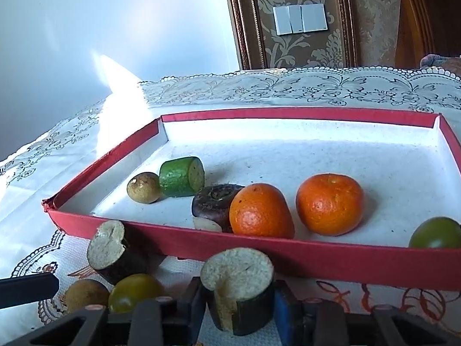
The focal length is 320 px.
Would you say the red tray located at (407, 159) is closer to the viewer than the green tomato located at (438, 231), or farther from the viewer?
Farther
in the image, relative to the yellow-green fruit located at (138, 287), is the green tomato located at (438, 231) left or right?
Right
To end up at the yellow-green fruit located at (138, 287), should the red tray located at (407, 159) be nudged left or right?
Left
Horizontally, relative to the green tomato located at (438, 231), is the green chunk left or right in the picture?
Left
In terms of width, is the green chunk smaller than 49mm? (yes/no)
Yes
To be at the yellow-green fruit located at (138, 287), must the green chunk go farther from the camera or closer to it?
Closer
In the frame, which way do you look from the red tray located at (407, 159) to find the green tomato located at (438, 231): down or up?
Down
The yellow-green fruit located at (138, 287) remains still. In the picture, must the red tray located at (407, 159) travel down or up to get to it?
Down
